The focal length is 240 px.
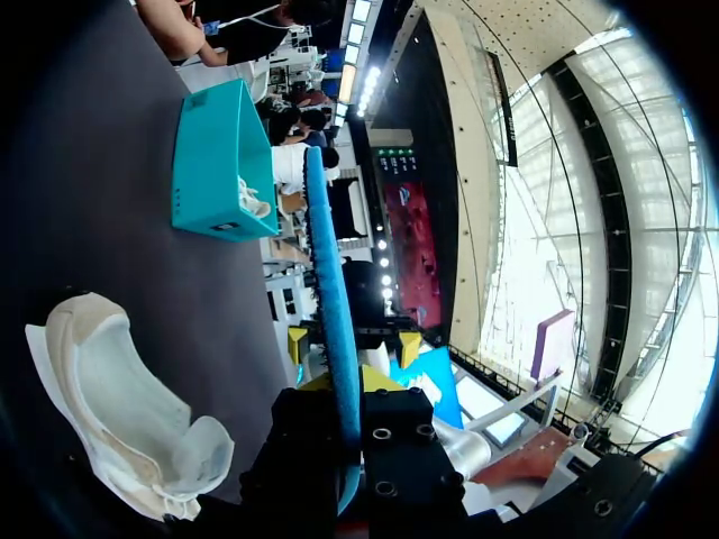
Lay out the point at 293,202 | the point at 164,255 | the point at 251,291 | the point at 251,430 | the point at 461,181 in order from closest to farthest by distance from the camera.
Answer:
the point at 164,255 → the point at 251,430 → the point at 251,291 → the point at 293,202 → the point at 461,181

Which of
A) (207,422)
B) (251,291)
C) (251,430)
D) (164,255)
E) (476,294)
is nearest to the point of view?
(207,422)

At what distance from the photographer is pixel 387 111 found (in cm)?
584.5

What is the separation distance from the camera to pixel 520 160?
15.019 ft

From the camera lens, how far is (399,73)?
15.518 feet

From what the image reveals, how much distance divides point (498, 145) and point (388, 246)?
4.309 m

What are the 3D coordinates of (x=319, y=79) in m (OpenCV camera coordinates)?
(-0.892, -4.712, 4.228)

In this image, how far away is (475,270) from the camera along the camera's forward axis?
19.139 ft

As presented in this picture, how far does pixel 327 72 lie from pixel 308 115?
191.79 inches

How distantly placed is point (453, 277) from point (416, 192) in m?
2.653

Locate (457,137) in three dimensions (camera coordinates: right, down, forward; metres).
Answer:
(2.540, -3.459, 4.866)

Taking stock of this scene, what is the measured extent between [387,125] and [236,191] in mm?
7311

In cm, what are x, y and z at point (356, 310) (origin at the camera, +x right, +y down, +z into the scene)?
(0.0, 4.4, 29.1)

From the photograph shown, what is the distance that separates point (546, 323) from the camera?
1.655 metres

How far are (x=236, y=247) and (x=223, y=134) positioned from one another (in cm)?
40.9

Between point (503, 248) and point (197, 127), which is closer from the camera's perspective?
point (197, 127)

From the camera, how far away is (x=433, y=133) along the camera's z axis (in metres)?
5.661

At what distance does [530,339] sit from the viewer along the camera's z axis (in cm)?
410.9

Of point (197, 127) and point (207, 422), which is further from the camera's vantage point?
point (197, 127)

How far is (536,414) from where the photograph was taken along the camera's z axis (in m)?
2.396

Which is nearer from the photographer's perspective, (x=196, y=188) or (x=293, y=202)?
(x=196, y=188)

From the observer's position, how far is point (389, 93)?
5392 mm

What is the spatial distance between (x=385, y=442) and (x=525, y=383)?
18.012ft
